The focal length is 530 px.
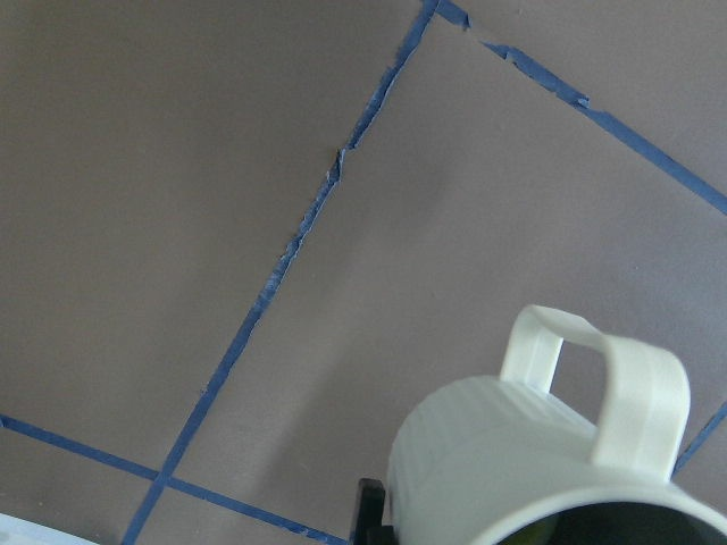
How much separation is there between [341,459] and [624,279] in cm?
26.2

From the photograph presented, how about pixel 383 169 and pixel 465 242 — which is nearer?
pixel 383 169

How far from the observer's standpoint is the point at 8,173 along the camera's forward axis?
1.075 ft

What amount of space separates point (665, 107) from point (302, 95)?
248 millimetres

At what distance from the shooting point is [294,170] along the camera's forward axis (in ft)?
1.141

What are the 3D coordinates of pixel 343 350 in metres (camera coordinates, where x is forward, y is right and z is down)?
(0.394, -0.015, 0.056)

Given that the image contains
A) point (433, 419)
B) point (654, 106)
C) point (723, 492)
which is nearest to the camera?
point (433, 419)

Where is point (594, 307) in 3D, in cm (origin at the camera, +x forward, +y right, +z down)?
(40.8, 17.8, 2.4)

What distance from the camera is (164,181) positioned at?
340mm

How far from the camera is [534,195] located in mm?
373

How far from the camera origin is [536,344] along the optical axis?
0.220m

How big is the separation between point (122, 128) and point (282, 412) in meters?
0.229

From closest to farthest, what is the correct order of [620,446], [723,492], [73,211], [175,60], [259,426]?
1. [620,446]
2. [175,60]
3. [73,211]
4. [259,426]
5. [723,492]

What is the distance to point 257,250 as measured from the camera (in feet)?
1.188

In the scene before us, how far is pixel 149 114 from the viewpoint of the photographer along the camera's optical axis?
1.070 ft

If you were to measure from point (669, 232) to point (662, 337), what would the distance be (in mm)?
88

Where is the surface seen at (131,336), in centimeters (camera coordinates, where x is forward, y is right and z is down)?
(37.1, -16.3, 4.3)

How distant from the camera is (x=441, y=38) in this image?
332 millimetres

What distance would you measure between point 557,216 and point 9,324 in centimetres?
38.8

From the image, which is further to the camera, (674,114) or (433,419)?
(674,114)

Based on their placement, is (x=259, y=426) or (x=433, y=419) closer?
(x=433, y=419)

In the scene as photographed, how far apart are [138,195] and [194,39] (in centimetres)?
10.4

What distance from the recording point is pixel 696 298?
16.38 inches
